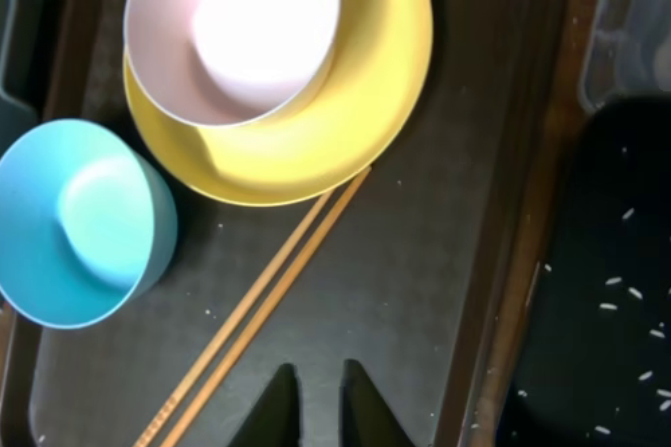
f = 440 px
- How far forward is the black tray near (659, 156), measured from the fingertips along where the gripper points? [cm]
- 14.6 cm.
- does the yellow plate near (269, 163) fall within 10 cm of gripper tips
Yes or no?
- No.
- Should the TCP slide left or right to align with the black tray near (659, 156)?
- Right.
